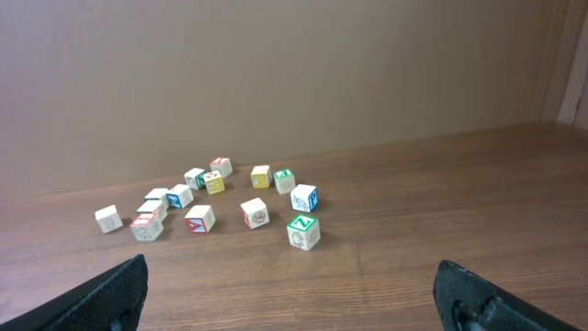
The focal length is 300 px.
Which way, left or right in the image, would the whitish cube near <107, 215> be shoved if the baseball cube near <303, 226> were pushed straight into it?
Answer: left
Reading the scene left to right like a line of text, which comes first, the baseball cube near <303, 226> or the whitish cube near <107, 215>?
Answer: the whitish cube
